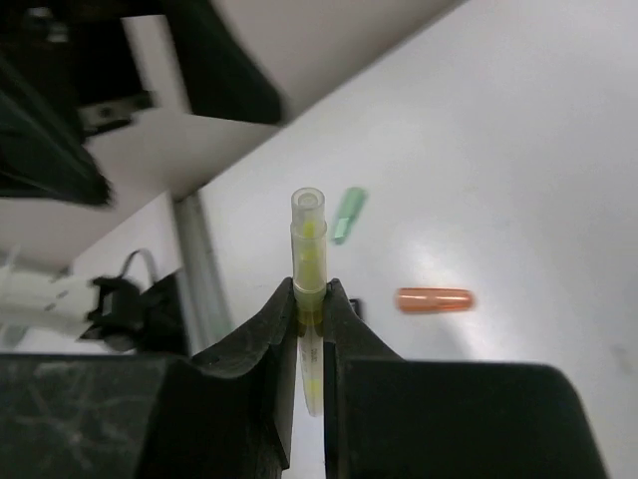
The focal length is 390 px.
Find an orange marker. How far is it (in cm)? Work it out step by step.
Pixel: (413, 299)
Opposite edges: (396, 300), (472, 298)
Apparent size = √((472 - 396)² + (300 - 298)²) = 76 px
Actual size ≈ 8.6 cm
Distance from the camera = focal length · actual size / apparent size = 390 · 8.6 / 76 = 44.1 cm
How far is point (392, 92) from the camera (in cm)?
62.3
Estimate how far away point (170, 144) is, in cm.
69.6
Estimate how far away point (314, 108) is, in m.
0.690
